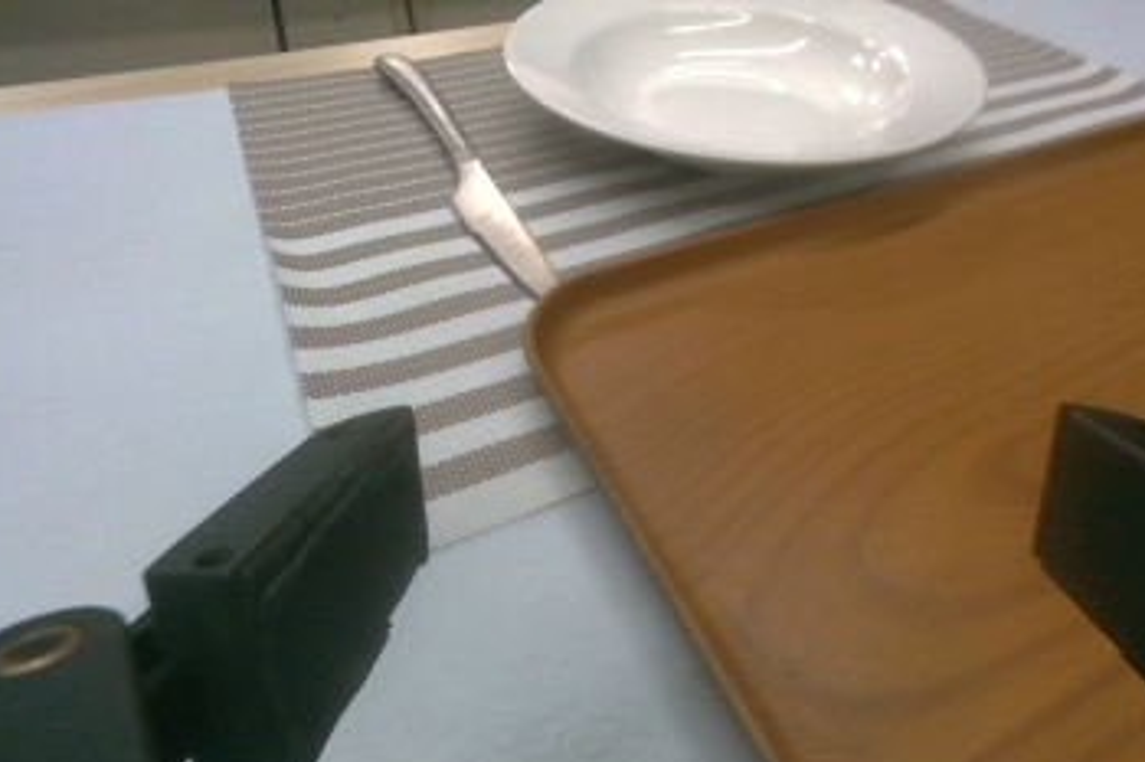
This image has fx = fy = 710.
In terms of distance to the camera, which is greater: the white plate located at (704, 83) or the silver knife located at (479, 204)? the white plate
